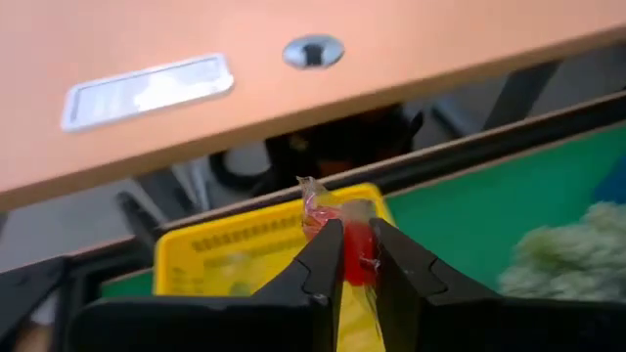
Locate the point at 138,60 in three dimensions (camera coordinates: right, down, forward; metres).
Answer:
(-0.227, -0.153, 0.402)

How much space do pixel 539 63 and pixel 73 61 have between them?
0.607m

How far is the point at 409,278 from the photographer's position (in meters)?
0.065

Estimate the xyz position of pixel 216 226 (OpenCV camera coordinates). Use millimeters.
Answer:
(-67, 32, 213)

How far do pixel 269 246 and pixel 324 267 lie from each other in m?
0.181

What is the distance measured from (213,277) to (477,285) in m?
0.211

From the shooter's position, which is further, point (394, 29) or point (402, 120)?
point (402, 120)

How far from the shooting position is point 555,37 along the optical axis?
40.8cm

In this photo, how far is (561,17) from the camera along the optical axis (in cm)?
43.8

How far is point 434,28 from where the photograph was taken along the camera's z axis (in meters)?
0.431

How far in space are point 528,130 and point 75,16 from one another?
64.2cm

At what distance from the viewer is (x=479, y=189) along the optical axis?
294 millimetres

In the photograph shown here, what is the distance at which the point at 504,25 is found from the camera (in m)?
0.430

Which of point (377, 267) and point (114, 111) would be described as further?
point (114, 111)

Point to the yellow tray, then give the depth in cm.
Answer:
(245,256), 24.3 cm

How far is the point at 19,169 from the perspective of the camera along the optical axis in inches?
11.60

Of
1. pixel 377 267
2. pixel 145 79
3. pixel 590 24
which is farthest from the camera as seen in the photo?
pixel 590 24

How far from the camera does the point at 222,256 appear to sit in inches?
9.24

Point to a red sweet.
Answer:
[358, 248]
